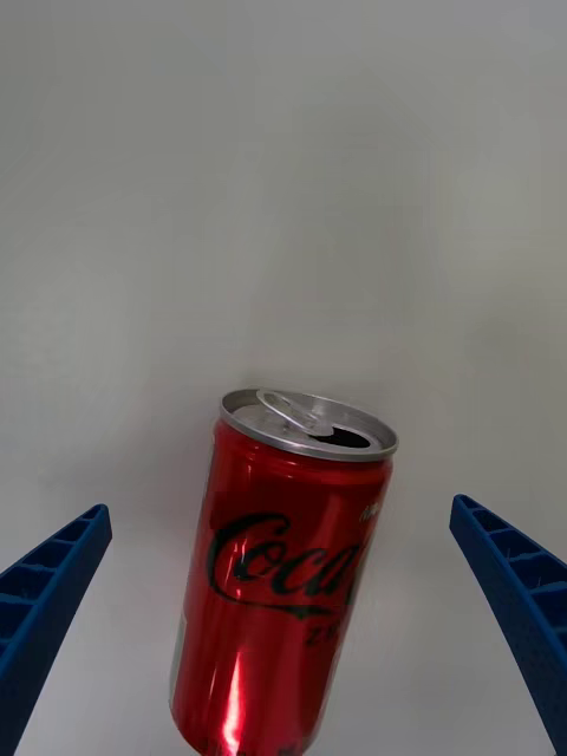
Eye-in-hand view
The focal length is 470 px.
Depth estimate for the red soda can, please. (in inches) 4.4 inches
